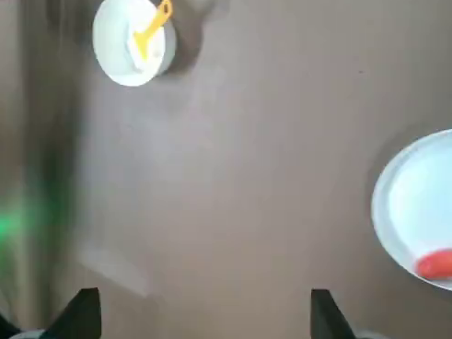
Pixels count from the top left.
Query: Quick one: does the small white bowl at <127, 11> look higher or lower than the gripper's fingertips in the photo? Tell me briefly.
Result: The small white bowl at <127, 11> is higher in the photo.
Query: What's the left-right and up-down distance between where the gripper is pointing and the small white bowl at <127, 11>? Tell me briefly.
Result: The move is 127 mm left and 225 mm up.
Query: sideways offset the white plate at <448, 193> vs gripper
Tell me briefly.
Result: Roughly 246 mm right for the white plate at <448, 193>.
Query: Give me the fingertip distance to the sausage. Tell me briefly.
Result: About 335 mm straight-line.
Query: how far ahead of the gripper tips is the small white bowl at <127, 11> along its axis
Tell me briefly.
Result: Around 347 mm forward.
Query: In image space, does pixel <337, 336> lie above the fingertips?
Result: No.
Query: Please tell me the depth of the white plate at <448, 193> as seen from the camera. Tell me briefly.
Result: That's 381 mm.
